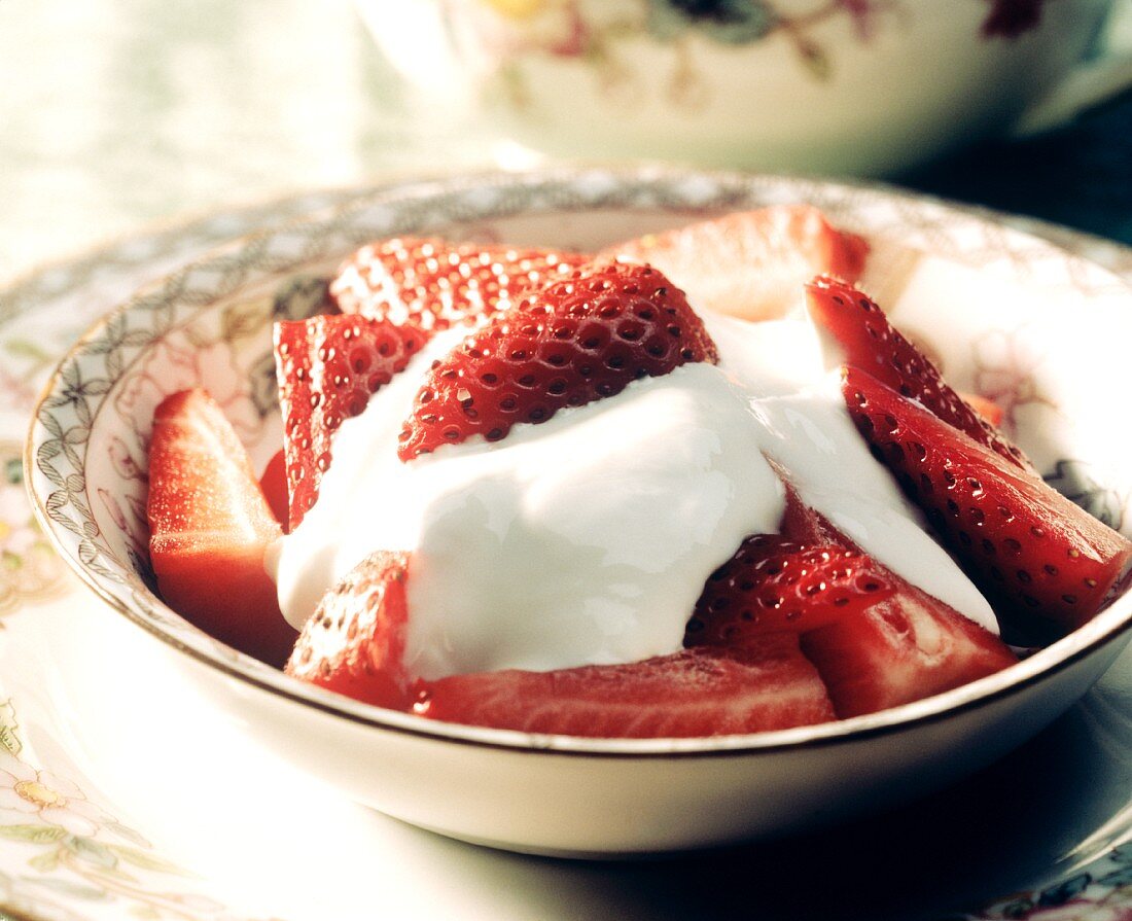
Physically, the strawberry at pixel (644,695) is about 0.04 metres in length.
